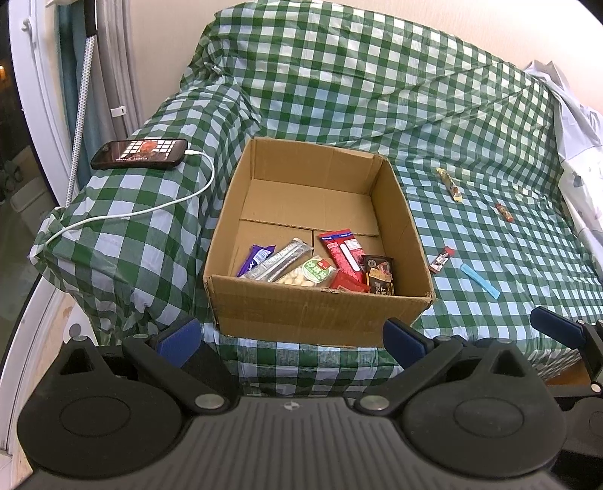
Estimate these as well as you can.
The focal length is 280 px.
line length the surface at (437,269) to the surface at (337,382) - 288 mm
the surface at (365,118) distance to camera - 704 mm
the surface at (260,117) ↔ the surface at (207,144) distance - 301 mm
distance from the surface at (366,232) to the surface at (365,118) - 393 mm
